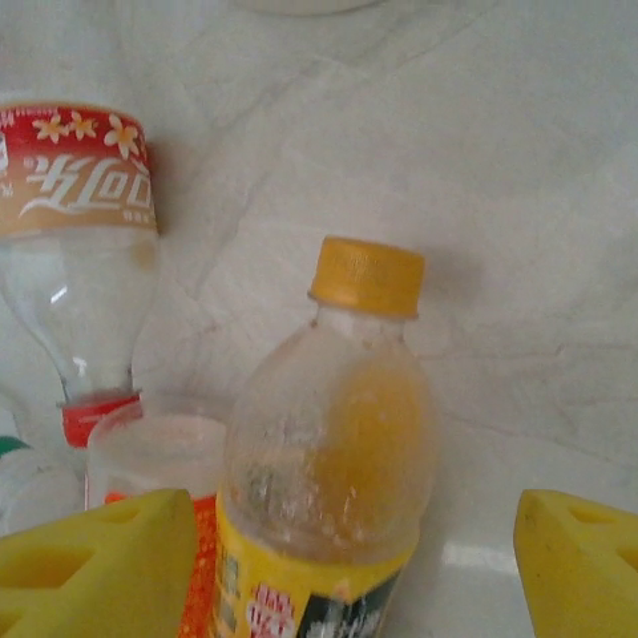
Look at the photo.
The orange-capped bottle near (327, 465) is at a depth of 5in.
